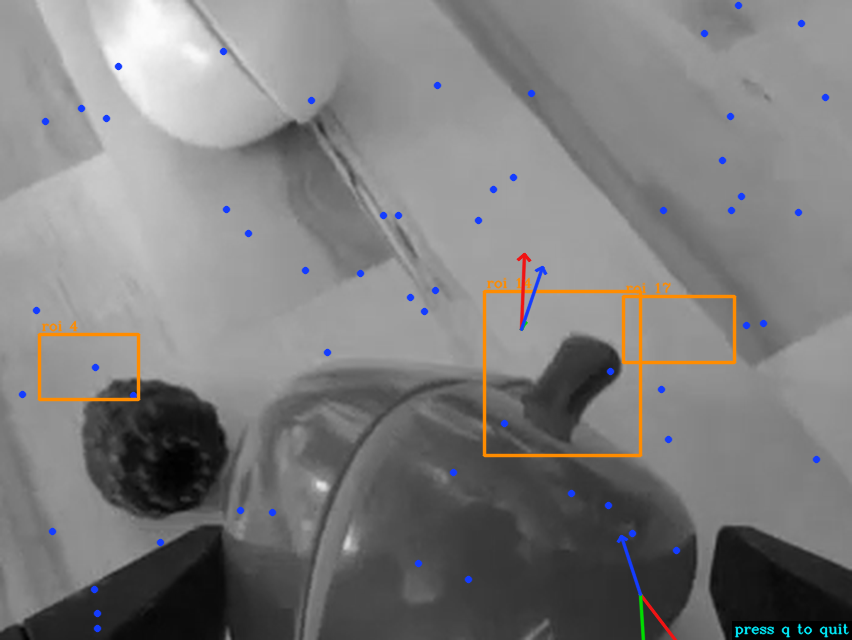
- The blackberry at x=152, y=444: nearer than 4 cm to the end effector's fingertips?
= no
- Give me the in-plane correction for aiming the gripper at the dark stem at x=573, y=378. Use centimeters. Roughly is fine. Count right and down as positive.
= (1, -3)
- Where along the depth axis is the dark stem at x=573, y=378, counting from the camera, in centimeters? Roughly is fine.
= 9
